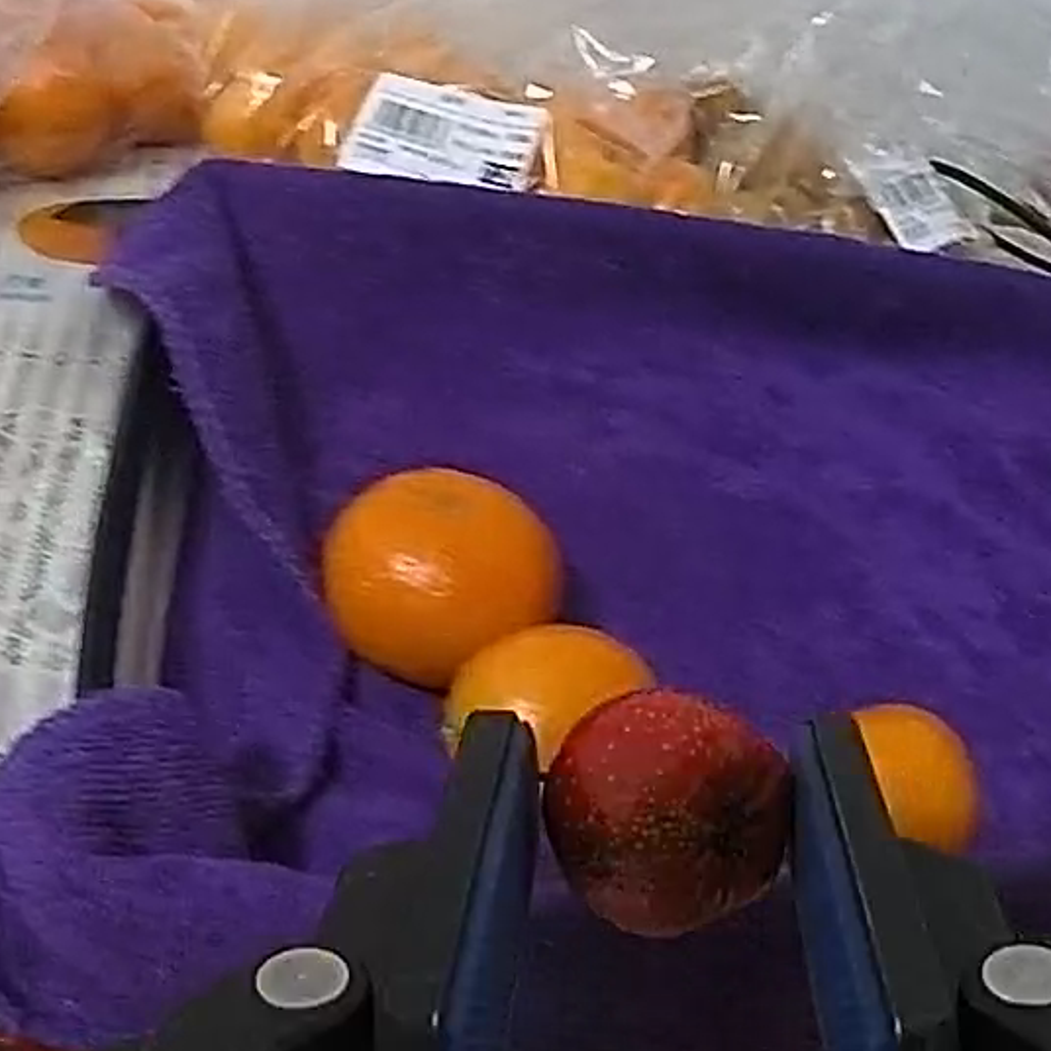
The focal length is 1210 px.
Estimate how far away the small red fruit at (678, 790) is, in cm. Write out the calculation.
Real span: about 2.4 cm
Opposite edges: (613, 922), (720, 708)
Span in the image = sqrt((720 - 613)^2 + (922 - 708)^2) = 239 px
Distance from the camera = focal length * real span / span in the image = 1210 * 2.4 / 239 = 12.2 cm
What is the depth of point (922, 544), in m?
0.283
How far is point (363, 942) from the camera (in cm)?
8.4
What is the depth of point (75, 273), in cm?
28.9
